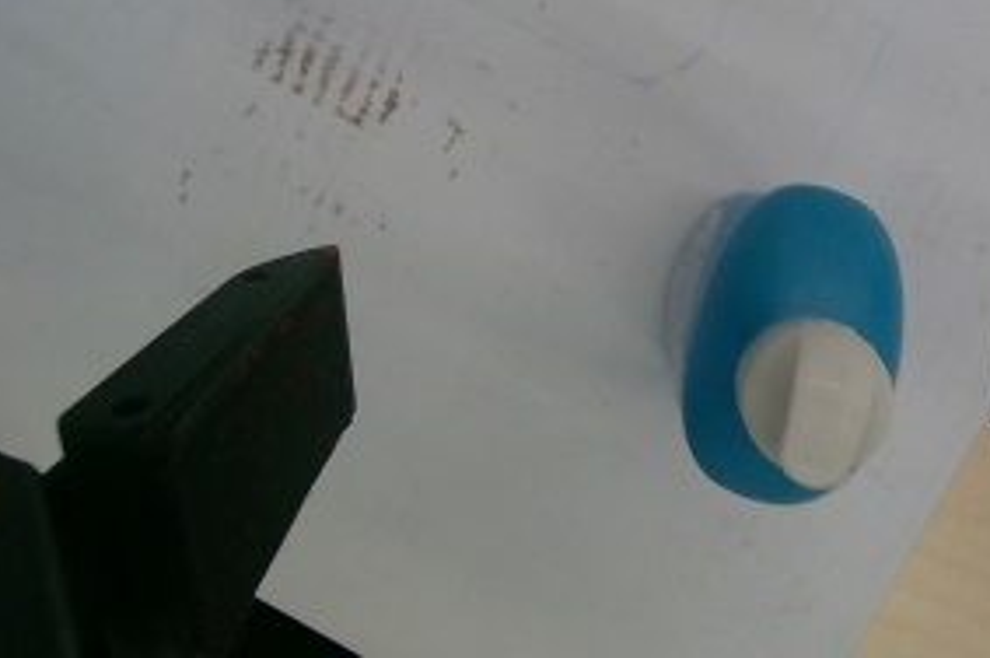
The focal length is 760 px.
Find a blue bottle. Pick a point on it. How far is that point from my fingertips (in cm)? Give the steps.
Where the fingertips would meet: at (660, 281), depth ~ 11.2 cm
Blue bottle: at (785, 281), depth ~ 18.4 cm
Ahead = object depth - fingertip depth = 18.4 - 11.2 = 7.2 cm
Right of the fingertips ~ 3.6 cm
Down from the fingertips ~ 0.4 cm
Total distance = sqrt(ahead**2 + right**2 + down**2) = sqrt(7.2**2 + 3.6**2 + 0.4**2) = 8.1 cm
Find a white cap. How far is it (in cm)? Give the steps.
Pixel: (816, 393)
Edge pixels: (756, 338), (870, 452)
Apparent size = sqrt((870 - 756)**2 + (452 - 338)**2) = 161 px
Real size ~ 3.3 cm
Distance from the camera = focal length * real size / apparent size = 760 * 3.3 / 161 = 15.6 cm
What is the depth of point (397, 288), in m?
0.360
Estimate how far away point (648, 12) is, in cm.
35.1
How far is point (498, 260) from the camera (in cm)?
35.7
